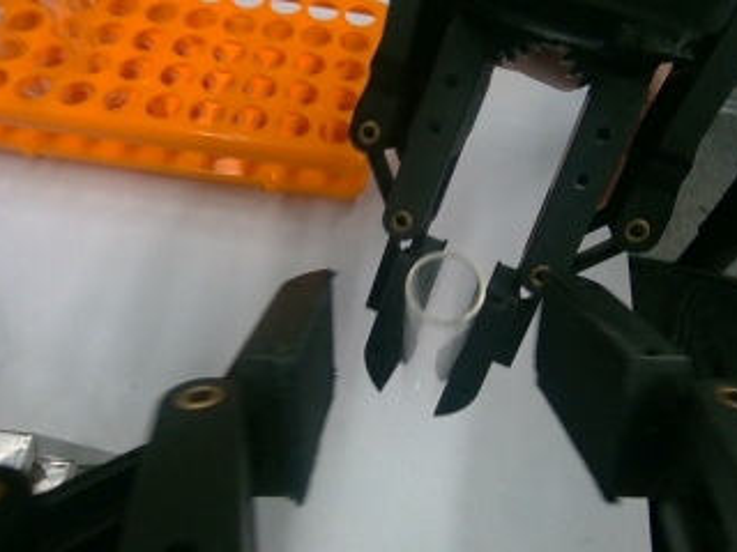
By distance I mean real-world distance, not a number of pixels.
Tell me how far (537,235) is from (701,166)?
1.368m

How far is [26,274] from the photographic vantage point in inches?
10.65

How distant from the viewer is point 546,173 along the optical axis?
0.314m

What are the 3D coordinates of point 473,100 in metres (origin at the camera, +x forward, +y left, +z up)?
(0.121, -0.026, 0.043)

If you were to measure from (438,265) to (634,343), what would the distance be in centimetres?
5.7

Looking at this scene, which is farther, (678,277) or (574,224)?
(678,277)

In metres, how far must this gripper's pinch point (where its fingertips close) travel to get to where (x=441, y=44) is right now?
0.061

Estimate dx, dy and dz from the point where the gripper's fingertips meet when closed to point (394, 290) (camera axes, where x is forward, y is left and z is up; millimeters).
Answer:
(19, 8, 4)

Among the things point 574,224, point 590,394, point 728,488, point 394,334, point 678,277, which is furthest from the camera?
point 678,277

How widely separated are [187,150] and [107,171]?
0.071m

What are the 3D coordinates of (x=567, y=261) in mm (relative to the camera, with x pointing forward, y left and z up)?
(119, -48, 4)

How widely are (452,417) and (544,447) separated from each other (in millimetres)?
48

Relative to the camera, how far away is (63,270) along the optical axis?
273 millimetres

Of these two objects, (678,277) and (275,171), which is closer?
(275,171)

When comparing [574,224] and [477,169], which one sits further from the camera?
[477,169]

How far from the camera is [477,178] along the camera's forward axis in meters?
0.310

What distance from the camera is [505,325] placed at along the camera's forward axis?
127 mm

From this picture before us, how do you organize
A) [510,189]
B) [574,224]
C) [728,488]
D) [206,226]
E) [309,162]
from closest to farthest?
[728,488], [574,224], [309,162], [206,226], [510,189]

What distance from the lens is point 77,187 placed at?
0.294m

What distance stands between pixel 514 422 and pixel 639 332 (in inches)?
7.41

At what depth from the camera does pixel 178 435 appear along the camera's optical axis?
0.062m

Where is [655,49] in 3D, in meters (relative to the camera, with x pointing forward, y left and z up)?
(0.093, -0.055, 0.044)

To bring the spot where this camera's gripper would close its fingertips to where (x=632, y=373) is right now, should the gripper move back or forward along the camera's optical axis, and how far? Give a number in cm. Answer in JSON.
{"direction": "back", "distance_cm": 4.3}

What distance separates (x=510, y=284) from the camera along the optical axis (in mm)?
128

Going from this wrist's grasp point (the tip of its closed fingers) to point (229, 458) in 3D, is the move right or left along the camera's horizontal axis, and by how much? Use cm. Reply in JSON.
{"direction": "left", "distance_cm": 3.1}

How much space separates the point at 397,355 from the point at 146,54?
0.769 feet

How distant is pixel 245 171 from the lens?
10.97 inches
